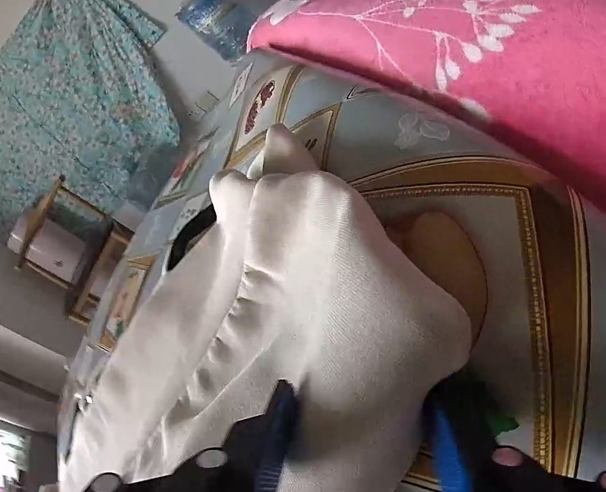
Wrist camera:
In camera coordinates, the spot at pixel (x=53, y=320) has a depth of 1.50 meters.
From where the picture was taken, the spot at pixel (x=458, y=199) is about 0.14 meters away.
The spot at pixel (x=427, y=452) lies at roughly 0.10 meters from the camera.
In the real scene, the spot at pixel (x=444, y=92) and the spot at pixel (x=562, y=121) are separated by 0.08 meters, point to point.
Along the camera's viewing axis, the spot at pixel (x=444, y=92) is 0.20 meters out.
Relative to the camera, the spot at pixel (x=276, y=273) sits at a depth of 0.17 meters.
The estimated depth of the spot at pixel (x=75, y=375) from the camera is 0.50 meters.
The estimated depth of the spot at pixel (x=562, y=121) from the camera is 0.13 meters.
